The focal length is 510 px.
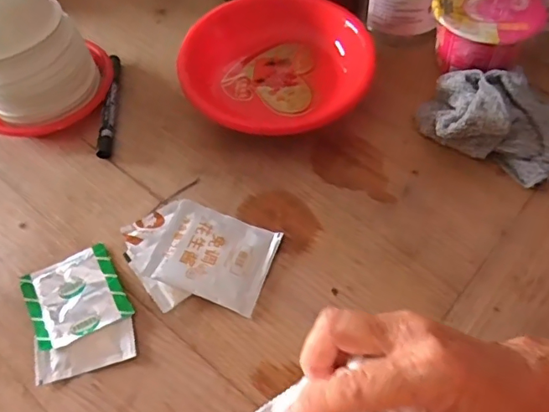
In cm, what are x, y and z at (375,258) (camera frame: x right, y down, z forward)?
(8.4, 4.4, 43.0)

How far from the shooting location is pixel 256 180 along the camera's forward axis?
479mm

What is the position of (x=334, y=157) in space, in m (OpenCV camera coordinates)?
(0.058, -0.046, 0.490)

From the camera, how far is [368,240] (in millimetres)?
439

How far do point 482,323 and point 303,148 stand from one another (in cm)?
21.9

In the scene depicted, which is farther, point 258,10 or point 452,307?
point 258,10

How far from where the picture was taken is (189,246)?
0.433m

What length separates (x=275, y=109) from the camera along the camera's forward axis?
1.669ft

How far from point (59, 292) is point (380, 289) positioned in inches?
10.44

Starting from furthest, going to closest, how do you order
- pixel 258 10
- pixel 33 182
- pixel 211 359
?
pixel 258 10 > pixel 33 182 > pixel 211 359

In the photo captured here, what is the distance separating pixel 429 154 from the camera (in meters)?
0.483

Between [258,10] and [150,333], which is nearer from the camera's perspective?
[150,333]

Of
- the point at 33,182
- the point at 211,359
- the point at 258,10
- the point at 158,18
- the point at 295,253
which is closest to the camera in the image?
the point at 211,359

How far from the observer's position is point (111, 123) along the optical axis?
513 mm

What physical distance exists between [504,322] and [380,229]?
120 millimetres

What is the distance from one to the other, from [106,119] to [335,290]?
0.285 metres

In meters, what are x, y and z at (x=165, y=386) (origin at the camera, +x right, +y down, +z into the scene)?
(-0.082, 0.136, 0.388)

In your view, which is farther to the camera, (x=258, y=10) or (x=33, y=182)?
(x=258, y=10)

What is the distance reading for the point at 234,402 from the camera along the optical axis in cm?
37.9

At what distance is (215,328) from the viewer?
1.342ft

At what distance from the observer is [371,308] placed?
41.2cm

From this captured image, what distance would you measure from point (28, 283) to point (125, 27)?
1.126 ft

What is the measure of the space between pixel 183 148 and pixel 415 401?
34.8 centimetres
